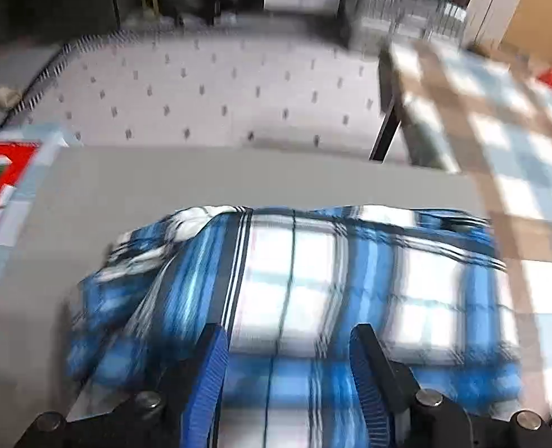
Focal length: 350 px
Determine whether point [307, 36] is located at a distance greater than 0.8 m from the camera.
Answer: Yes
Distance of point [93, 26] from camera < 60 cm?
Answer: No
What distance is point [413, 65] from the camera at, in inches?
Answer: Point [413, 65] sits about 17.3 in away.
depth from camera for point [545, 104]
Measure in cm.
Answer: Around 46.5 cm.
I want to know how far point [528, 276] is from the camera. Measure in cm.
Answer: I'd say 26.6 cm.
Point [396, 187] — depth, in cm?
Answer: It's 30.2 cm away.
